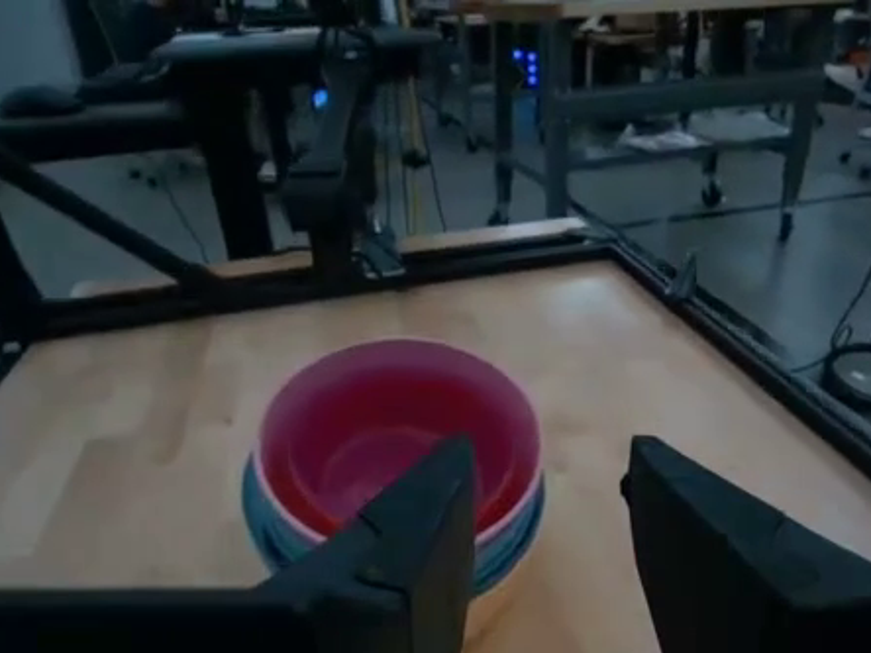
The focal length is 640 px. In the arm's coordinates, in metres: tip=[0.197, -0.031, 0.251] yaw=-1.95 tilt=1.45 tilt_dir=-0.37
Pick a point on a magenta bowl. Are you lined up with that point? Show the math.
Magenta bowl: at (401, 436)
Where the gripper would land if lowered vertically: below the picture
Offset right in the picture ≈ -0.075 m
Offset up in the picture ≈ 0.258 m
Picture right, in the arm's axes = (cos(yaw), sin(yaw)) = (cos(-1.95), sin(-1.95)) = (-0.370, -0.929)
Picture up, in the arm's axes = (-sin(yaw), cos(yaw)) = (0.929, -0.370)
Move = offset right × picture right + offset up × picture up = -0.075 × (-0.370, -0.929) + 0.258 × (0.929, -0.370) = (0.267, -0.026) m
Target = tip + move = (0.197, -0.031) + (0.267, -0.026) = (0.464, -0.057) m
Length of the move = √(0.267² + (-0.026)²) = 0.268 m
Lined up (within 0.02 m)? 0.268 ≥ 0.02, so no
